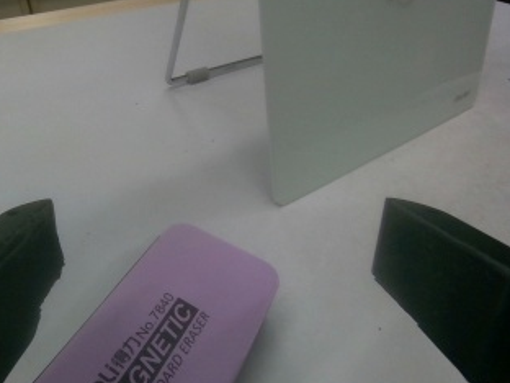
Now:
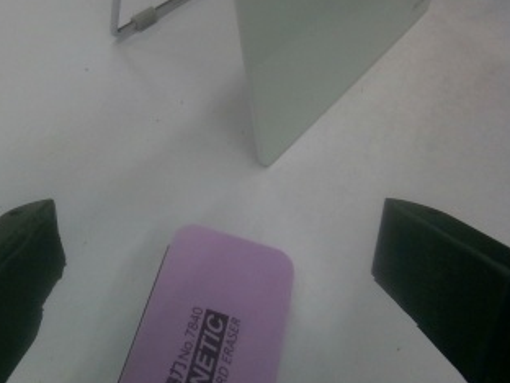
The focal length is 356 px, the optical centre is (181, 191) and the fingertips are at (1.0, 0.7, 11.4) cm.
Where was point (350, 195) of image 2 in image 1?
[364, 247]
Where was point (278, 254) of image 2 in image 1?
[263, 264]
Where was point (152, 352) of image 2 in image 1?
[112, 324]
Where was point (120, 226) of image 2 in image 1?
[124, 230]
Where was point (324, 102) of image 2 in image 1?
[350, 161]
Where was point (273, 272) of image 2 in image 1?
[254, 276]
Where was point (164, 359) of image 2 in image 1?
[121, 332]
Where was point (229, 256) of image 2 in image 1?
[215, 257]
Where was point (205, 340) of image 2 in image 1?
[167, 325]
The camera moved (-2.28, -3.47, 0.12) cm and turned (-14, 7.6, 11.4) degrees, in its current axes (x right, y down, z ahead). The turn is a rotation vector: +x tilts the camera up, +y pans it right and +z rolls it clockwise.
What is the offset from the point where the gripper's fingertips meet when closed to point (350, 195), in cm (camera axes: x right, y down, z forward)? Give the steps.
In image 1: (364, 247)
Lens distortion: small
Without the rotation = (364, 247) rotated by (14, -7.6, -11.4) degrees = (307, 128)
Parallax in y = 128 − 195 = -67 px
Pixels from centre = 128 − 191 = -63 px
Depth = (focal length × move down − pixels from centre × move ahead) ÷ parallax = (356 × (-3.47) − (-63) × 0.12) ÷ (-67) = (-1235.32 − (-7.56)) ÷ (-67) = -1227.76 ÷ (-67) = 18.3 cm
Right of the camera = (x − centre x) × depth ÷ focal length = (350 − 181) × 18.3 ÷ 356 = 8.7 cm
Down from the camera = (y − centre y) × depth ÷ focal length = (195 − 191) × 18.3 ÷ 356 = 0.2 cm
Offset = (right, down, depth) − fingertips = (8.7, 0.2, 18.3) − (1.0, 0.7, 11.4) = (7.7, -0.5, 6.9) cm
Between the fingers? no
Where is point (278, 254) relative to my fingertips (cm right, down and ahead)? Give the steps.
In image 1: (263, 264)
Lens distortion: small
Without the rotation = (263, 264) rotated by (14, -7.6, -11.4) degrees = (217, 163)
Parallax in y = 163 − 254 = -91 px
Pixels from centre = 163 − 191 = -28 px
Depth = (focal length × move down − pixels from centre × move ahead) ÷ parallax = (356 × (-3.47) − (-28) × 0.12) ÷ (-91) = (-1235.32 − (-3.36)) ÷ (-91) = -1231.96 ÷ (-91) = 13.5 cm
Right of the camera = (x − centre x) × depth ÷ focal length = (278 − 181) × 13.5 ÷ 356 = 3.7 cm
Down from the camera = (y − centre y) × depth ÷ focal length = (254 − 191) × 13.5 ÷ 356 = 2.4 cm
Offset = (right, down, depth) − fingertips = (3.7, 2.4, 13.5) − (1.0, 0.7, 11.4) = (2.7, 1.7, 2.1) cm
Between the fingers? no
